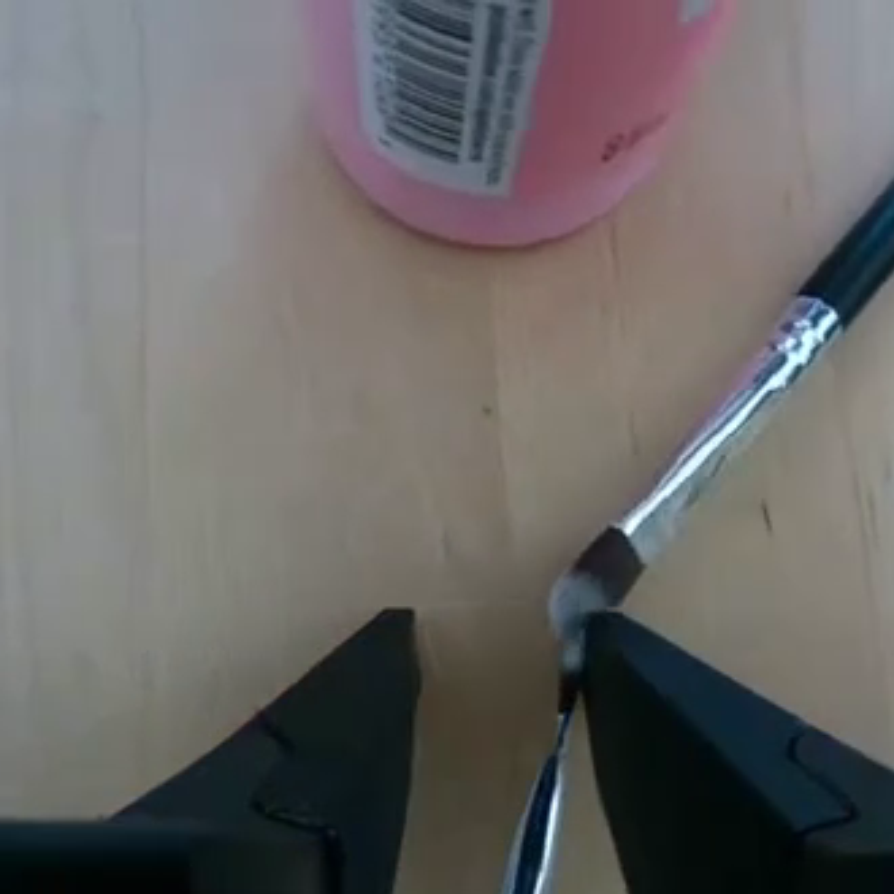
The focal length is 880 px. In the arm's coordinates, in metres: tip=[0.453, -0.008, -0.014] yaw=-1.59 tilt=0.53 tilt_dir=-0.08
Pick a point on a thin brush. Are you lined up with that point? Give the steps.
Thin brush: at (526, 843)
Where the gripper would land: (495, 649)
Gap right in the image ≈ 0.001 m
Gap up in the image ≈ -0.021 m
Image right, in the arm's axes = (cos(yaw), sin(yaw)) = (cos(-1.59), sin(-1.59)) = (-0.019, -1.000)
Image up, in the arm's axes = (-sin(yaw), cos(yaw)) = (1.000, -0.019)
Move = gap right × image right + gap up × image up = 0.001 × (-0.019, -1.000) + (-0.021) × (1.000, -0.019) = (-0.021, -0.001) m
Target = tip + move = (0.453, -0.008) + (-0.021, -0.001) = (0.432, -0.009) m
Distance to move = √((-0.021)² + (-0.001)²) = 0.021 m
Lined up (within 0.02 m)? 0.021 ≥ 0.02, so no
